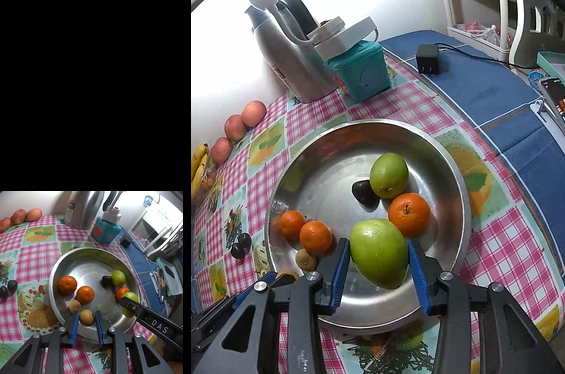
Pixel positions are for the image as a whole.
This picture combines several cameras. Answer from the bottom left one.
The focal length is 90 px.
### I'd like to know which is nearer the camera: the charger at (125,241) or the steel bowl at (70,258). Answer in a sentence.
The charger at (125,241) and the steel bowl at (70,258) differ in depth, and the closer of them is the steel bowl.

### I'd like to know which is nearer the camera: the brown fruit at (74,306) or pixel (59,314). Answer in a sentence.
The brown fruit at (74,306) and pixel (59,314) differ in depth, and the closer of them is pixel (59,314).

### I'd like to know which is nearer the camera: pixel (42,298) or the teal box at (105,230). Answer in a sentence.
Pixel (42,298) and the teal box at (105,230) differ in depth, and the closer of them is pixel (42,298).

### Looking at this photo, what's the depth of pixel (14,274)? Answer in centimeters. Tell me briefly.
From the lens, pixel (14,274) is about 14.6 centimeters away.

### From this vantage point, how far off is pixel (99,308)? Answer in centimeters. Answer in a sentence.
The estimated depth of pixel (99,308) from the camera is 19.0 centimeters.

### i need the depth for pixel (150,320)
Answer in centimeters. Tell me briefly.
The z-distance from the camera to pixel (150,320) is 6.3 centimeters.

